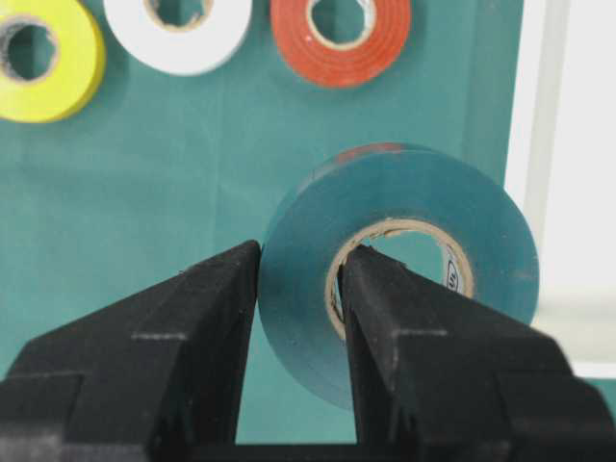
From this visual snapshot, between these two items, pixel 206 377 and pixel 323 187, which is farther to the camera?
pixel 323 187

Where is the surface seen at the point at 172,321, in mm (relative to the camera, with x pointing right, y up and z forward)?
(-20, -13, 96)

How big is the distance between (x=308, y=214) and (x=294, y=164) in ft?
0.702

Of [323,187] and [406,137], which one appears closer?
[323,187]

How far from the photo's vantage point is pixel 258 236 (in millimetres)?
359

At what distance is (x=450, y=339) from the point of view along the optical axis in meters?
0.089

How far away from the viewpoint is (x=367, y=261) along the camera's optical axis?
134mm

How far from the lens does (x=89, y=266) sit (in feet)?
1.169

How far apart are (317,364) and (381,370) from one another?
0.171ft

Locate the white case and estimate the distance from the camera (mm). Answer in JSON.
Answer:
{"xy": [567, 145], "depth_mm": 359}

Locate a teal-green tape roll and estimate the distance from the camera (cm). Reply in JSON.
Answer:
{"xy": [463, 196], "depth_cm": 14.7}

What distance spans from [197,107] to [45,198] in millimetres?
99

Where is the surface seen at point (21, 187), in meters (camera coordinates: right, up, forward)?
(-0.157, 0.030, 0.348)

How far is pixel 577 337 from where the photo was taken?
0.364m

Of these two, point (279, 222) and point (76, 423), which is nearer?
point (76, 423)

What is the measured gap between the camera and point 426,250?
366 millimetres

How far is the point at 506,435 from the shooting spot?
0.242 ft

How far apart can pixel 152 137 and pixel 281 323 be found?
0.740ft

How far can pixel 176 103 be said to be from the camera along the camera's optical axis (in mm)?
346
